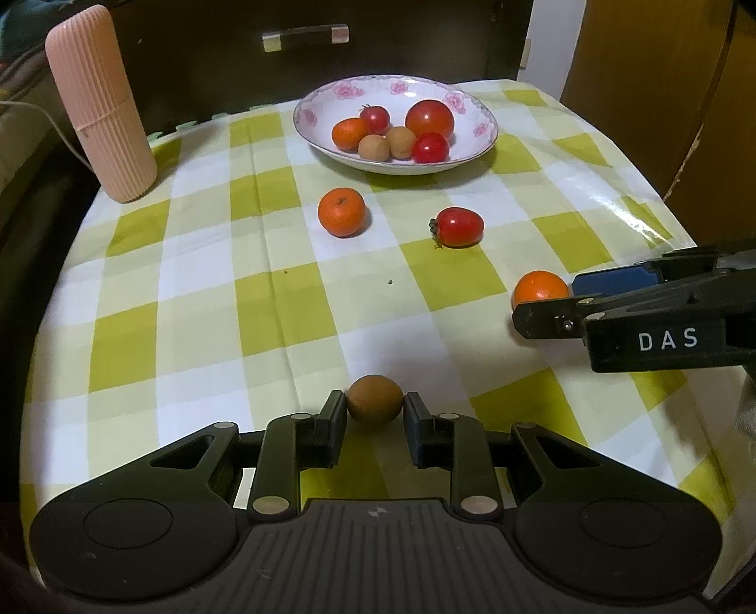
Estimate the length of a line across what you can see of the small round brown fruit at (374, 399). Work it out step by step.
Actual size ≈ 2.3 cm
Edges: (361, 423), (387, 378)
Size in pixels = √((387 - 361)² + (423 - 378)²) = 52 px
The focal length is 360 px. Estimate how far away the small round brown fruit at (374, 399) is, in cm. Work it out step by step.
Depth = focal length × actual size / size in pixels = 360 × 2.3 / 52 = 15.9 cm
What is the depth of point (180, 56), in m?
0.259
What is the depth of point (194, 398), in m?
0.174
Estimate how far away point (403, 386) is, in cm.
18.7
